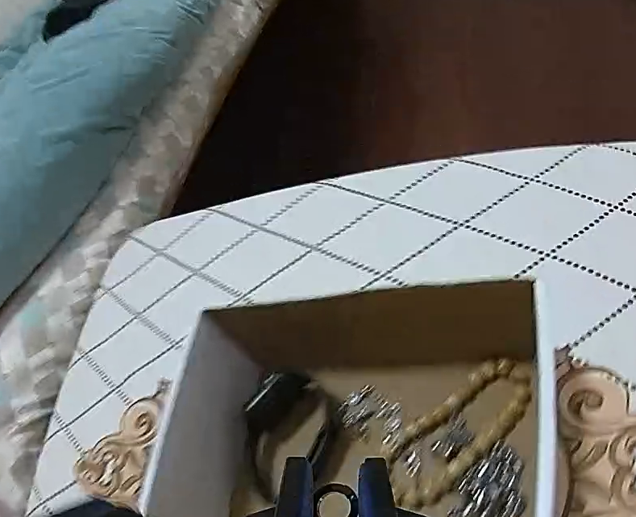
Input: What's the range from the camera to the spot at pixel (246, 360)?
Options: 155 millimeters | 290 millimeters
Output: 290 millimeters
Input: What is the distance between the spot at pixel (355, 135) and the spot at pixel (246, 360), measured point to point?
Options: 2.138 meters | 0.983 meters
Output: 0.983 meters
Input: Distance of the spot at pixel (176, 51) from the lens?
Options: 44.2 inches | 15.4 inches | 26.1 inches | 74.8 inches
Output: 26.1 inches
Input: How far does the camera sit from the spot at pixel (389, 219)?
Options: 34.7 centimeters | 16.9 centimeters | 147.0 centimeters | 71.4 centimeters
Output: 34.7 centimeters
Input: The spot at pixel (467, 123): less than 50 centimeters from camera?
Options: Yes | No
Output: No
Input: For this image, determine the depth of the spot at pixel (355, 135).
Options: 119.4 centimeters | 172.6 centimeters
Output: 119.4 centimeters
